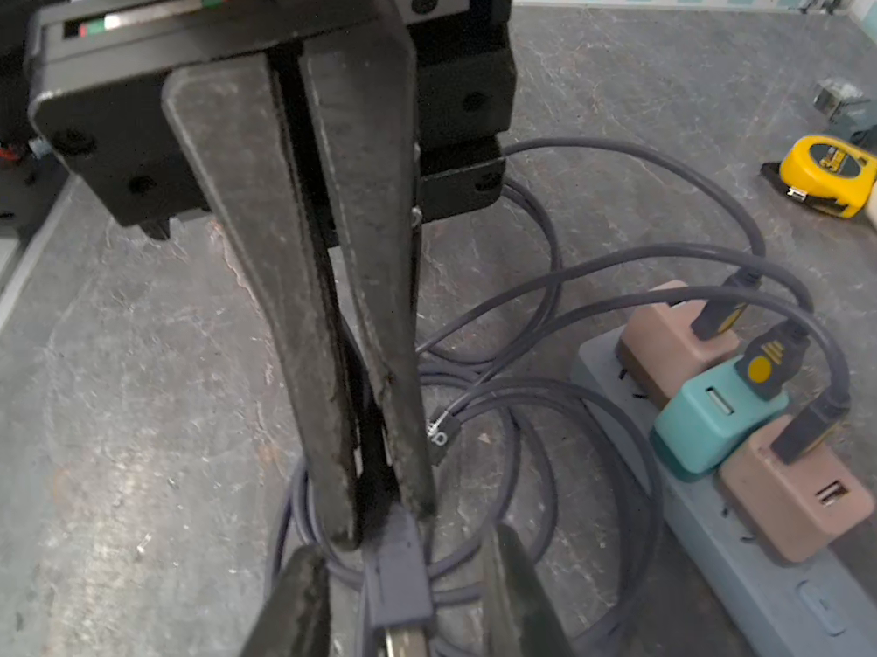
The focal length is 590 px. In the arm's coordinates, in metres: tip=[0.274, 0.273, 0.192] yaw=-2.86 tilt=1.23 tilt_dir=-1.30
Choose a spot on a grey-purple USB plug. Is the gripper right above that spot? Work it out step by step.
Grey-purple USB plug: pixel (398, 601)
Where the gripper would land: (398, 591)
Offset right in the image ≈ 0.000 m
Offset up in the image ≈ -0.003 m
Image right, in the arm's axes = (cos(yaw), sin(yaw)) = (cos(-2.86), sin(-2.86)) = (-0.961, -0.278)
Image up, in the arm's axes = (-sin(yaw), cos(yaw)) = (0.278, -0.961)
Move = offset right · image right + offset up · image up = 0.000 · (-0.961, -0.278) + (-0.003) · (0.278, -0.961) = (-0.001, 0.003) m
New position = tip + move = (0.274, 0.273) + (-0.001, 0.003) = (0.273, 0.276) m
Distance to move = √((-0.001)² + 0.003²) = 0.003 m
Lined up (within 0.02 m)? 0.003 < 0.02, so yes
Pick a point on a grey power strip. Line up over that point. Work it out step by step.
Grey power strip: pixel (775, 619)
Where the gripper would land: (398, 591)
Offset right in the image ≈ 0.156 m
Offset up in the image ≈ 0.037 m, after correcting for the viewing angle (in raw pixels, the point is below the landing spot)
Image right, in the arm's axes = (cos(yaw), sin(yaw)) = (cos(-2.86), sin(-2.86)) = (-0.961, -0.278)
Image up, in the arm's axes = (-sin(yaw), cos(yaw)) = (0.278, -0.961)
Move = offset right · image right + offset up · image up = 0.156 · (-0.961, -0.278) + 0.037 · (0.278, -0.961) = (-0.140, -0.079) m
New position = tip + move = (0.274, 0.273) + (-0.140, -0.079) = (0.134, 0.194) m
Distance to move = √((-0.140)² + (-0.079)²) = 0.161 m
Lined up to begin with (within 0.02 m)? 0.161 ≥ 0.02, so no
